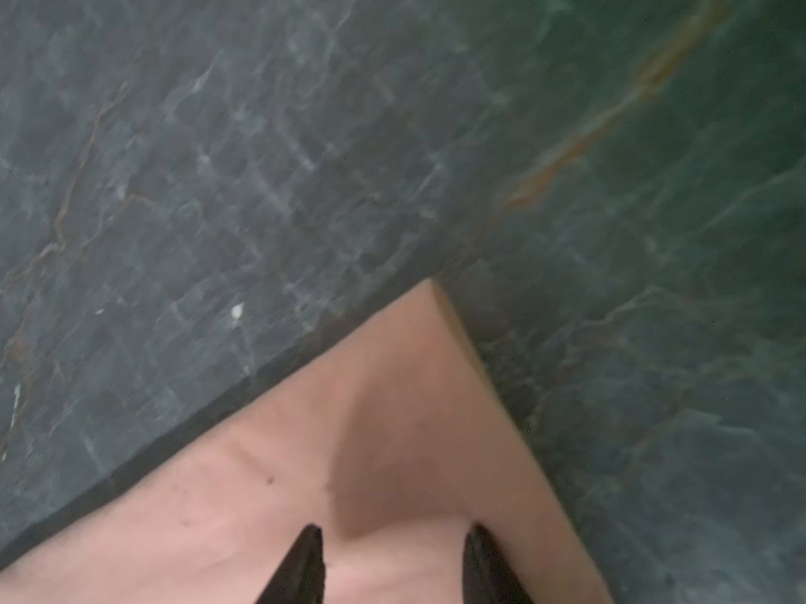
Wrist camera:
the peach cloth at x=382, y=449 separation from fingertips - 0.8 in.
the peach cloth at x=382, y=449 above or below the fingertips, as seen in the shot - Above.
